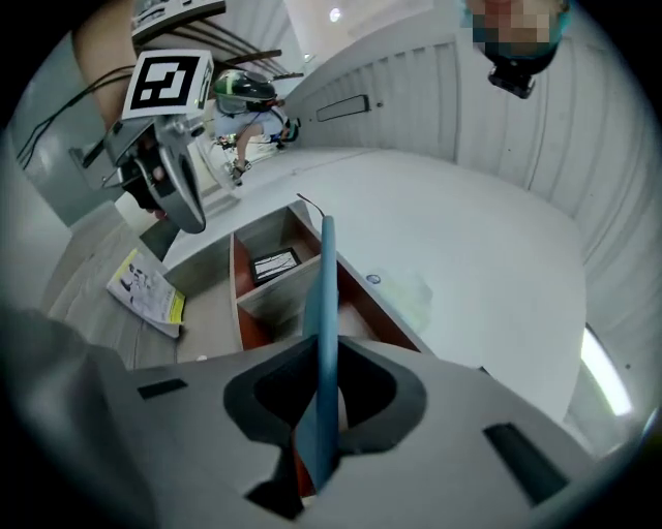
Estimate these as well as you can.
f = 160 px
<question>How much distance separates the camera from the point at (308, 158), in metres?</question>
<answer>Roughly 1.878m.</answer>
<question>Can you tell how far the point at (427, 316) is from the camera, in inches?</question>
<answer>Roughly 8.6in.</answer>
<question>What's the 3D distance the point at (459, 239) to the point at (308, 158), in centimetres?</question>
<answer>Roughly 209.9cm.</answer>
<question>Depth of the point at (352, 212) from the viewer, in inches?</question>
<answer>Roughly 25.8in.</answer>
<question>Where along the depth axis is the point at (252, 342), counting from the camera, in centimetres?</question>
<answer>Roughly 23.4cm.</answer>
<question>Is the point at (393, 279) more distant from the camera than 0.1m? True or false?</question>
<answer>True.</answer>
